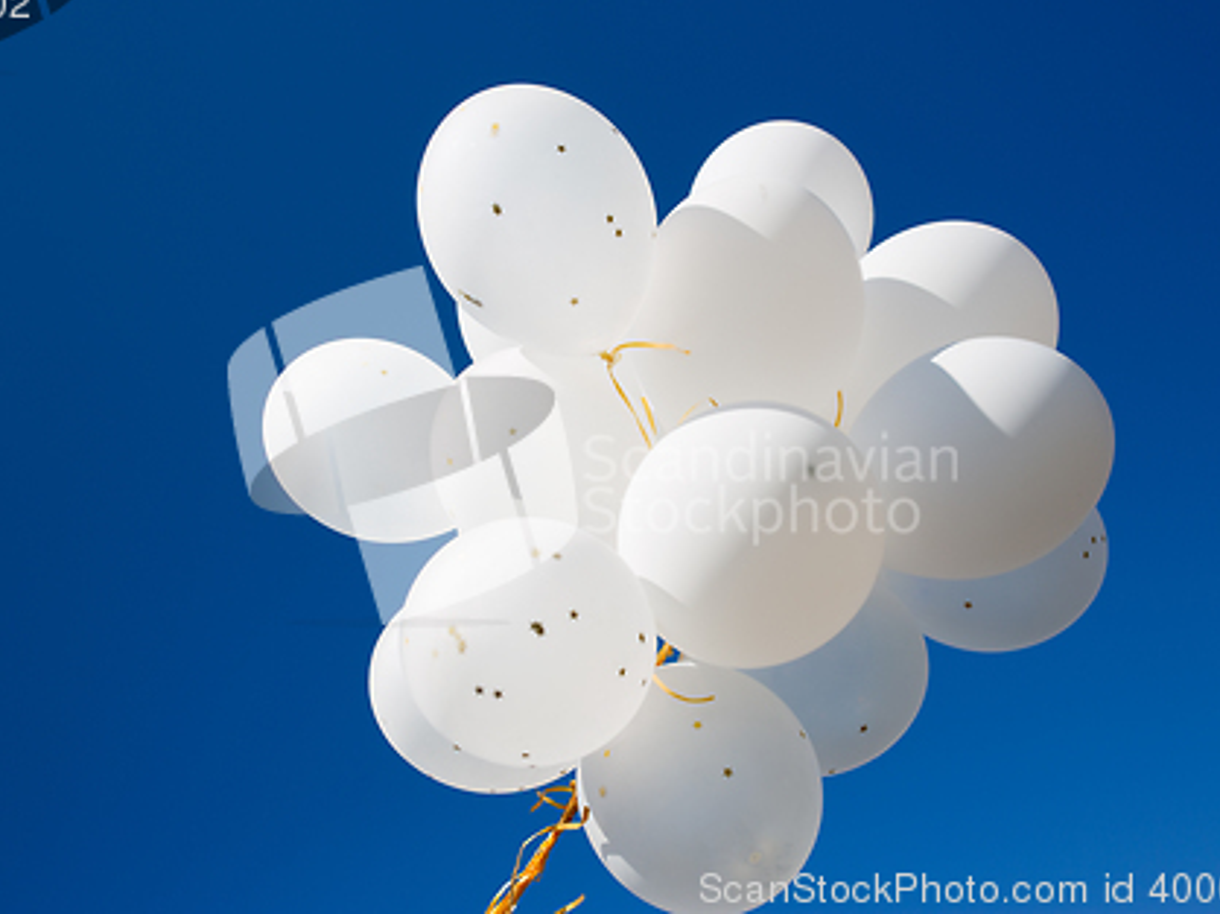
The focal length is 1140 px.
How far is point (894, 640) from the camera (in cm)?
132.8
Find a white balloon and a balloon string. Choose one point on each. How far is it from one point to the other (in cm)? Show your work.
White balloon: at (538, 217), depth ≈ 112.8 cm
Balloon string: at (628, 404), depth ≈ 126.0 cm
Gap in the image plane ≈ 20.4 cm
Depth gap = 126.0 - 112.8 = 13.2 cm
Straight-line distance = sqrt(gap in the image plane^2 + depth gap^2) = sqrt(20.4^2 + 13.2^2) = 24.3 cm
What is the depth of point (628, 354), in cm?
127.2
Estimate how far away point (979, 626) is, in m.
1.370
